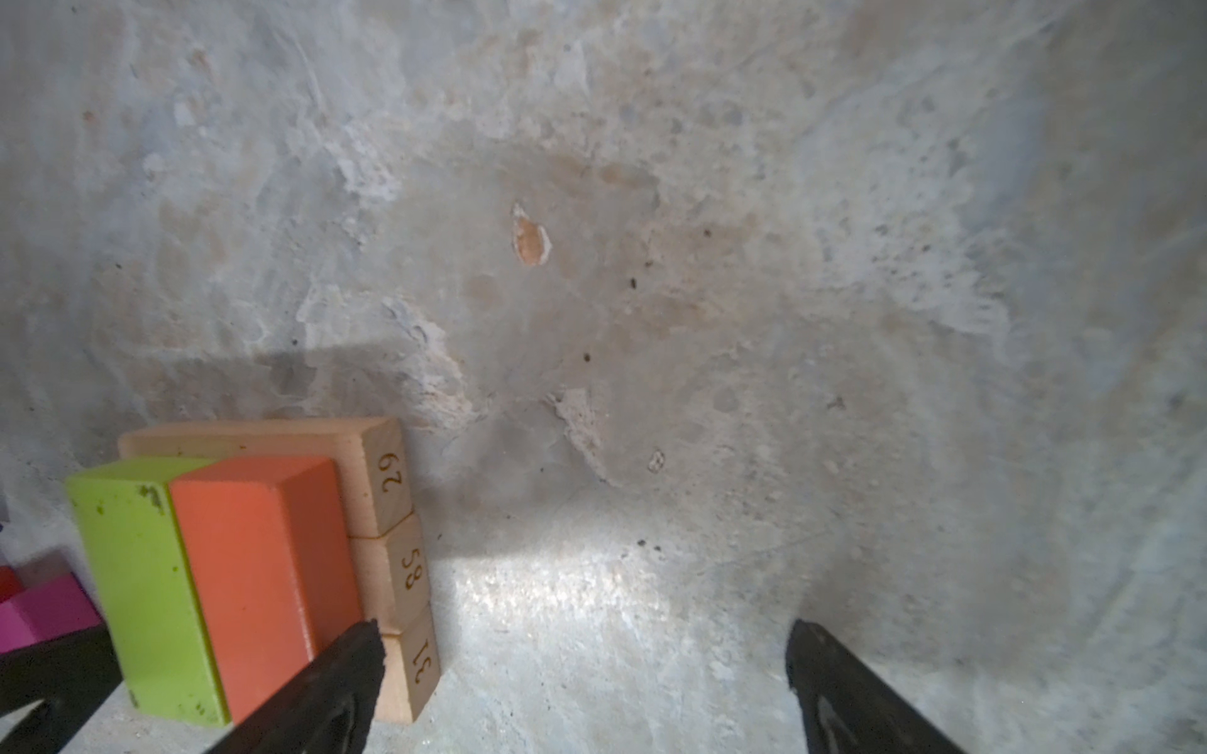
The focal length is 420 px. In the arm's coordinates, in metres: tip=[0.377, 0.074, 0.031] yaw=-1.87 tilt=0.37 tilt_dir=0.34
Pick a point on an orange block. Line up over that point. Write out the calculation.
Orange block: pixel (258, 506)
Where the gripper would land: (591, 605)
Error right in the image ≈ -0.062 m
Error up in the image ≈ 0.033 m
Image right, in the arm's axes = (cos(yaw), sin(yaw)) = (cos(-1.87), sin(-1.87)) = (-0.295, -0.956)
Image up, in the arm's axes = (-sin(yaw), cos(yaw)) = (0.956, -0.295)
Move = error right · image right + error up · image up = -0.062 · (-0.295, -0.956) + 0.033 · (0.956, -0.295) = (0.050, 0.050) m
New position = tip + move = (0.377, 0.074) + (0.050, 0.050) = (0.427, 0.124) m
Length of the move = √(0.050² + 0.050²) = 0.071 m
Lined up before the move (within 0.02 m)? 0.071 ≥ 0.02, so no
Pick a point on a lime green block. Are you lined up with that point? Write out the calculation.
Lime green block: pixel (119, 493)
Where the gripper would land: (591, 605)
Error right in the image ≈ -0.099 m
Error up in the image ≈ 0.033 m
Image right, in the arm's axes = (cos(yaw), sin(yaw)) = (cos(-1.87), sin(-1.87)) = (-0.295, -0.956)
Image up, in the arm's axes = (-sin(yaw), cos(yaw)) = (0.956, -0.295)
Move = error right · image right + error up · image up = -0.099 · (-0.295, -0.956) + 0.033 · (0.956, -0.295) = (0.061, 0.085) m
New position = tip + move = (0.377, 0.074) + (0.061, 0.085) = (0.438, 0.159) m
Length of the move = √(0.061² + 0.085²) = 0.105 m
Lined up (within 0.02 m)? 0.105 ≥ 0.02, so no
